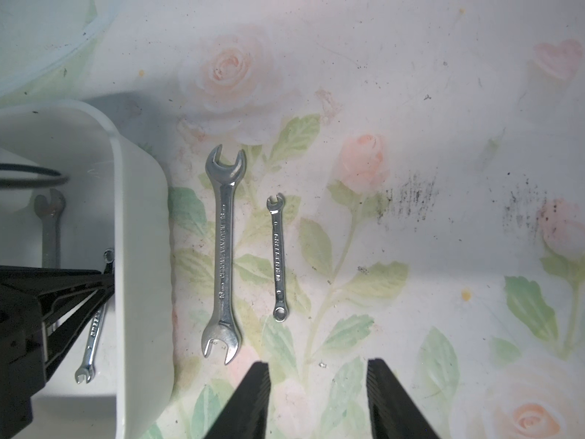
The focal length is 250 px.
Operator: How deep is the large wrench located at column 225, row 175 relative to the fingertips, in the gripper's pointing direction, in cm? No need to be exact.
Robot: 15 cm
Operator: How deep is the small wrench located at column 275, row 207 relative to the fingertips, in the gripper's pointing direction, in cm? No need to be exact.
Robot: 14 cm
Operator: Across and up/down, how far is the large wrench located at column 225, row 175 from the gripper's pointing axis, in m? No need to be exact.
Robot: left by 0.08 m, up by 0.03 m
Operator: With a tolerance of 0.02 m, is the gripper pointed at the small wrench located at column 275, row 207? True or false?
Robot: false
